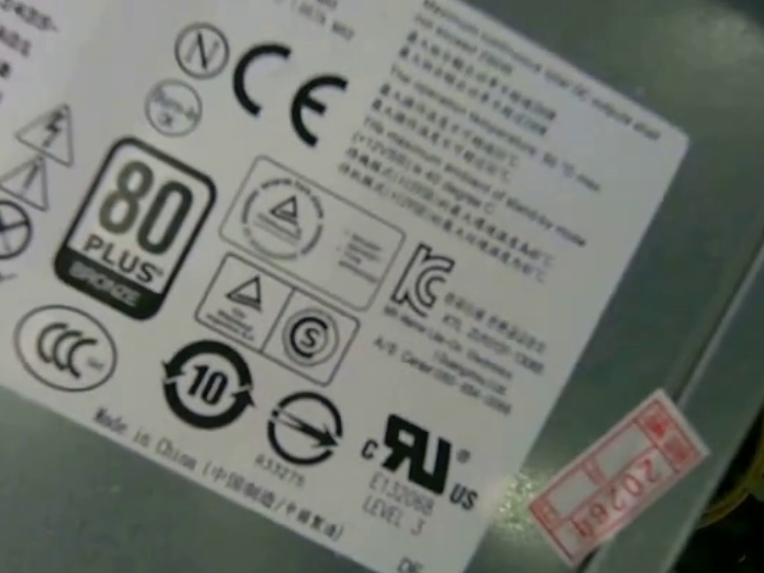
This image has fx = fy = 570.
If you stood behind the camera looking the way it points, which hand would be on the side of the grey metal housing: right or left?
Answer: left
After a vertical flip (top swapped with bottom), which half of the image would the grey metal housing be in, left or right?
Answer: left
